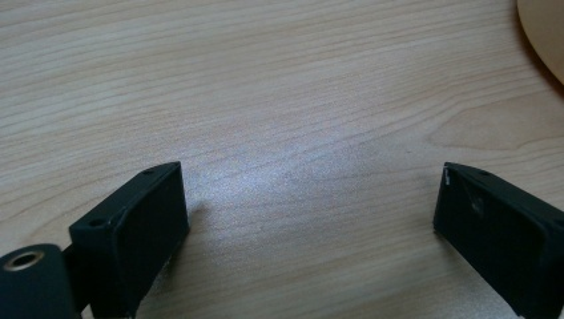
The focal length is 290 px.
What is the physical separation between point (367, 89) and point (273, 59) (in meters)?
0.046

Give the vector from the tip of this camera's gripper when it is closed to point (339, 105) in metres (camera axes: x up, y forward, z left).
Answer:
(0.031, 0.010, -0.015)

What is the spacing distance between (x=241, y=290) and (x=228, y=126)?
6.2cm

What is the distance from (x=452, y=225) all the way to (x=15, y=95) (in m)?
0.177

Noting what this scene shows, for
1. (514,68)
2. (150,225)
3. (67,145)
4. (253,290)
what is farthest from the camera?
(514,68)

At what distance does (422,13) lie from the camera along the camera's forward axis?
0.499ft

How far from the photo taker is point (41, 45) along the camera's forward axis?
139 millimetres

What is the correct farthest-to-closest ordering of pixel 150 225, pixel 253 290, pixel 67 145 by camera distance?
pixel 67 145
pixel 253 290
pixel 150 225

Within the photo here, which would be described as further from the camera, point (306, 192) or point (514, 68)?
point (514, 68)

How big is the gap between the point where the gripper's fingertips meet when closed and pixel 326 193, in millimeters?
11

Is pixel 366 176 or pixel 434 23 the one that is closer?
pixel 366 176

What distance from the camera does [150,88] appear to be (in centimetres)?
12.8

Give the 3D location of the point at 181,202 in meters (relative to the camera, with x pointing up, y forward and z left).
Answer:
(-0.012, 0.084, 0.029)

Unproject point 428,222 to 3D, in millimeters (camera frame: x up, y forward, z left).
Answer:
(-22, 101, -52)

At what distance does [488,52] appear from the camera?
14.0cm

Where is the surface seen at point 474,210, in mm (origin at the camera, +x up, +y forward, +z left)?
(-13, 75, -50)

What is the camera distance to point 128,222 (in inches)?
2.44

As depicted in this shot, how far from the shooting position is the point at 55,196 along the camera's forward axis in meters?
0.105

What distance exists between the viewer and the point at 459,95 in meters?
0.127

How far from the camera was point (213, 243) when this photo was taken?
0.098m

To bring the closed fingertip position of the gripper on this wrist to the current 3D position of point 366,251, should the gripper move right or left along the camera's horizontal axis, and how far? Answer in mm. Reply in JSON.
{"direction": "right", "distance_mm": 19}

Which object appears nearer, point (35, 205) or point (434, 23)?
point (35, 205)

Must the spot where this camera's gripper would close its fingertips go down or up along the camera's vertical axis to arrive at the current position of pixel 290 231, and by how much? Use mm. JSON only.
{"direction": "down", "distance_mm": 17}

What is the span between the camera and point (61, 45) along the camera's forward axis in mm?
139

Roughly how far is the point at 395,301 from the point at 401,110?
2.94 inches

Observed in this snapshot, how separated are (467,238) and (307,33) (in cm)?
11.4

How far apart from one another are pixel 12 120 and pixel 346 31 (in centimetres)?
15.5
